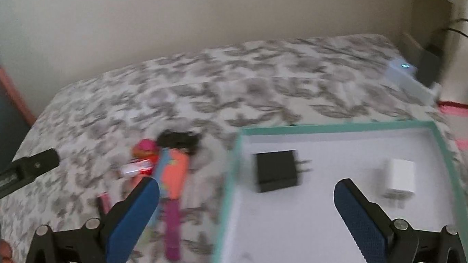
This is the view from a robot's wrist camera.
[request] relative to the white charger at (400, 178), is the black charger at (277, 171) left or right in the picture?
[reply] left
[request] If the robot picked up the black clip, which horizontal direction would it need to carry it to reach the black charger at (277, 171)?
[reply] right
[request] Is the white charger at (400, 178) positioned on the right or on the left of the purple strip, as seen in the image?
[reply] right
